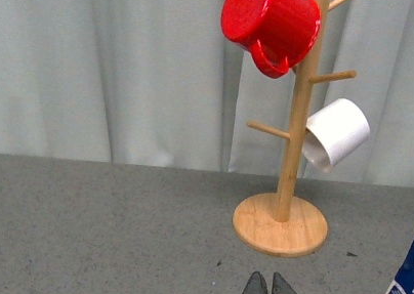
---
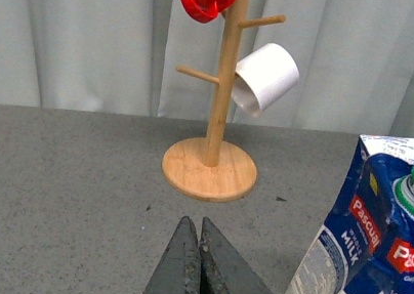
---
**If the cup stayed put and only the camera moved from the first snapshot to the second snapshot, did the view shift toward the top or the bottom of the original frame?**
The bottom.

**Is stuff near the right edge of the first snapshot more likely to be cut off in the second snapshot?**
No.

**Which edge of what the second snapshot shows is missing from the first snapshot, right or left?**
Right.

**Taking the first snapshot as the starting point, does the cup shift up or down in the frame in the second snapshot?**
Up.

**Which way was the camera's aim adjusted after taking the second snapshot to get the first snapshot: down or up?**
Up.

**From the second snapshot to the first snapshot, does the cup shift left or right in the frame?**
Right.

